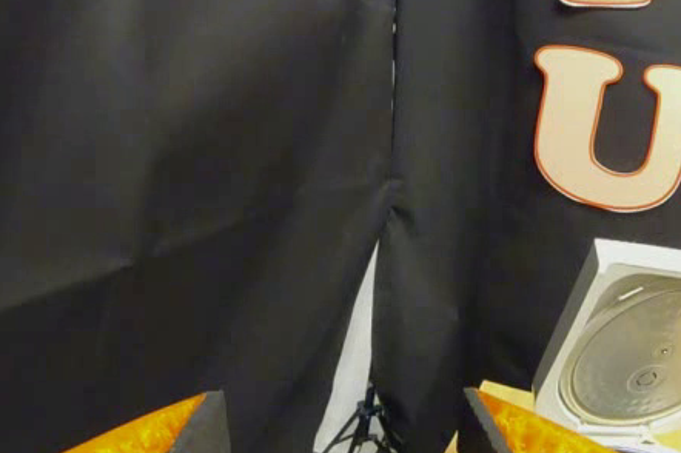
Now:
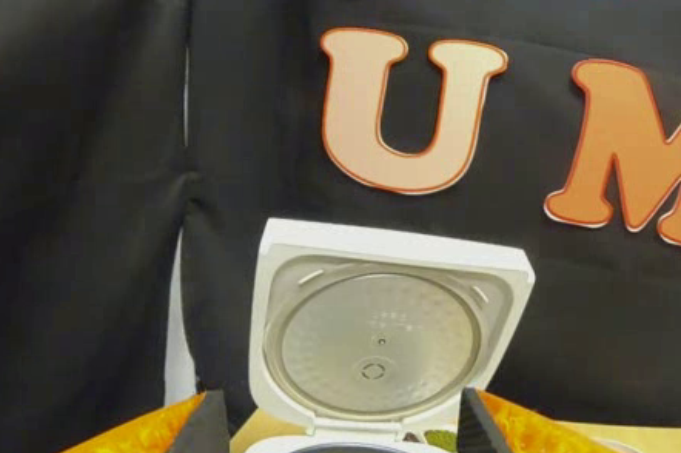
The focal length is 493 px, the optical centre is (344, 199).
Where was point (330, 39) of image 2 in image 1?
[544, 56]
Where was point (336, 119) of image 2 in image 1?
[549, 135]
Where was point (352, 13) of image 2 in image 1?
[563, 31]
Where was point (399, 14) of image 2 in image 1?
[611, 35]
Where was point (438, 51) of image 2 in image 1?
[652, 75]
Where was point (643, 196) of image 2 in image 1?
out of view
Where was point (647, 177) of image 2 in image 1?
out of view
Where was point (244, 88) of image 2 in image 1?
[455, 99]
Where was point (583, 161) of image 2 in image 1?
out of view
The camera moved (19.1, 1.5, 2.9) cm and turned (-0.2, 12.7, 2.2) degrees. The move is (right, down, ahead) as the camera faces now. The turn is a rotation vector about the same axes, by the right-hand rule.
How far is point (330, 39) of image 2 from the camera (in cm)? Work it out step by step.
In image 1: (544, 56)
Lens distortion: too large to triangulate
Depth by eye ≈ 81.2 cm
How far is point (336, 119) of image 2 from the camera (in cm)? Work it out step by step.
In image 1: (549, 135)
Lens distortion: too large to triangulate
Depth by eye ≈ 83.3 cm
